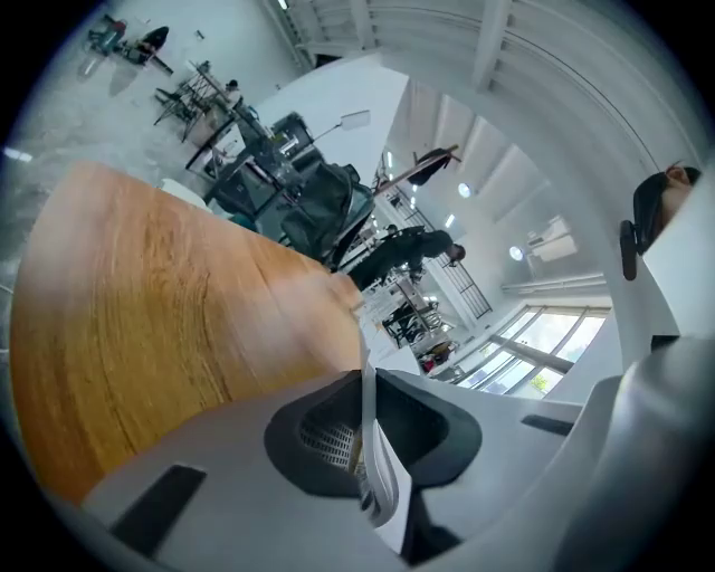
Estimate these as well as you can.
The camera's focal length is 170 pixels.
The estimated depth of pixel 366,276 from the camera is 168 cm.
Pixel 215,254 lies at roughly 17 cm from the camera.
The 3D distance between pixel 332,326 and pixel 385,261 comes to 136 cm.
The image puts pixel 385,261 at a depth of 165 cm.
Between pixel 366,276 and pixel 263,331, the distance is 151 cm.
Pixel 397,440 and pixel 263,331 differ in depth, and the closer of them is pixel 397,440.
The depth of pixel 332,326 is 36 cm.
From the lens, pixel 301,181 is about 120 cm away.
